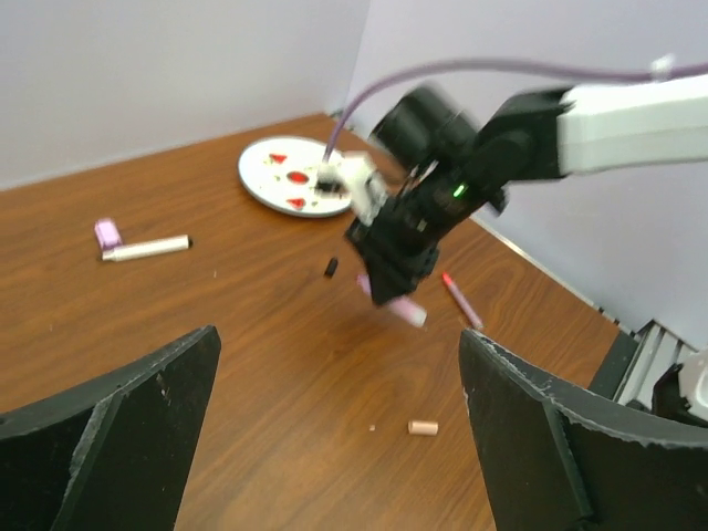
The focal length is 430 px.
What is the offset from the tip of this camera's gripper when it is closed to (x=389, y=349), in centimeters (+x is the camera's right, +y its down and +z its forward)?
(4.4, 7.5, 38.9)

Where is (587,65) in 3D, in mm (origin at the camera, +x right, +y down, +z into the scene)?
(332, -297, 623)

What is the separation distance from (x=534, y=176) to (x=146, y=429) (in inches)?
12.95

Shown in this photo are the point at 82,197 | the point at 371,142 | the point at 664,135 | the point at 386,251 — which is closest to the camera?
the point at 664,135

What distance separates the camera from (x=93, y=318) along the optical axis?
1.519ft

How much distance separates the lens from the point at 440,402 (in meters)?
0.504

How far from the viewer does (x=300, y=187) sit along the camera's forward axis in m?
0.705

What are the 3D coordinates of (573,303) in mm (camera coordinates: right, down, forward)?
(345, 56, 695)

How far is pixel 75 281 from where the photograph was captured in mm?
487

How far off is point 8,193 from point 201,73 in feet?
1.025

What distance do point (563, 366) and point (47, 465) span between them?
24.81 inches

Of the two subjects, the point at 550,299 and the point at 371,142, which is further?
the point at 371,142

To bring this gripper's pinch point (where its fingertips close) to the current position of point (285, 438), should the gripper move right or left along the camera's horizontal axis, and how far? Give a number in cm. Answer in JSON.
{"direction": "left", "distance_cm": 6.7}

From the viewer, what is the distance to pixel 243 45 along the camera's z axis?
68.5 centimetres

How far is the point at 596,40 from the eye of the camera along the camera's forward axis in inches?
23.76

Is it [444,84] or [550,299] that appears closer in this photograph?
[550,299]

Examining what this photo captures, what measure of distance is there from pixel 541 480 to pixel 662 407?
457 mm

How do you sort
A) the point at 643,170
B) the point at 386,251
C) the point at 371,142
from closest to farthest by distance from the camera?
1. the point at 386,251
2. the point at 643,170
3. the point at 371,142

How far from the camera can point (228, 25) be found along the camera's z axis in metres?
0.643

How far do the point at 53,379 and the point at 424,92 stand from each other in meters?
0.439

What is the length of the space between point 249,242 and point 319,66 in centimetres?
43.4

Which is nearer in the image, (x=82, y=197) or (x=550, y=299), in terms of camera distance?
(x=82, y=197)

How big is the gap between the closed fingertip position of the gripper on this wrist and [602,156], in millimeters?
271

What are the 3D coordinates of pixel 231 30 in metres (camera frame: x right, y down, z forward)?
(-0.197, -0.364, 0.652)

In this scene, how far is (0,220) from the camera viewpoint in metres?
0.517

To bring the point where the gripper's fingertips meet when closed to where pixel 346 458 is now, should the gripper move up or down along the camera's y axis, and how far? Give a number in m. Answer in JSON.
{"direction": "down", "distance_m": 0.166}

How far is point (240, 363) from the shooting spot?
47.2cm
